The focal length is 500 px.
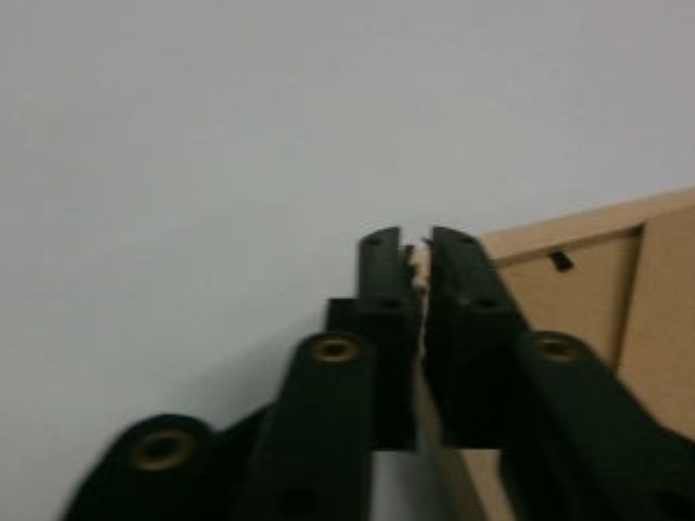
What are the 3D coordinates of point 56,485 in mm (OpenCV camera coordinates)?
(-74, 58, 131)

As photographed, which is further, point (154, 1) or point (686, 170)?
point (154, 1)

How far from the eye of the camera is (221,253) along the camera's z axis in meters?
0.175

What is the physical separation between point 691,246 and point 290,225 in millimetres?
127

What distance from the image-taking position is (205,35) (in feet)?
0.823

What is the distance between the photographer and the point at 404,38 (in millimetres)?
254

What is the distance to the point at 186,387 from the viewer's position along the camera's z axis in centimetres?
14.7

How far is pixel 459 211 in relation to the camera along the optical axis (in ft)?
0.618

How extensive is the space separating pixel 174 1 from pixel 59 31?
0.194ft

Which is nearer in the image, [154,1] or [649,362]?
[649,362]

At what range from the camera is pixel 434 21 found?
0.264 metres

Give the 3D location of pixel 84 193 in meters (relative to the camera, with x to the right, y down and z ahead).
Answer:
(-0.097, -0.025, 0.189)

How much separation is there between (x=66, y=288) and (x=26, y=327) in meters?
0.016

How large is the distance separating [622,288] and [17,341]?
0.587ft

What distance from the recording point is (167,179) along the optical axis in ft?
0.638

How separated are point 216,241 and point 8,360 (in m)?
0.070

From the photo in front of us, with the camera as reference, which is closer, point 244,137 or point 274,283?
point 274,283

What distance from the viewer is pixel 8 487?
0.430ft

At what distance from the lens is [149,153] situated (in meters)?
0.202

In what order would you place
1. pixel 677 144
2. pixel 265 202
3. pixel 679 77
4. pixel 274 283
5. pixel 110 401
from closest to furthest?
1. pixel 110 401
2. pixel 274 283
3. pixel 265 202
4. pixel 677 144
5. pixel 679 77

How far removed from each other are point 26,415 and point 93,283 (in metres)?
0.044

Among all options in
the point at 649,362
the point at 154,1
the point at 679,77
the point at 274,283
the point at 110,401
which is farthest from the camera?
the point at 154,1

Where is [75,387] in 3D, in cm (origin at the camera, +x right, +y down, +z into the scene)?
(-7.8, 3.6, 14.7)
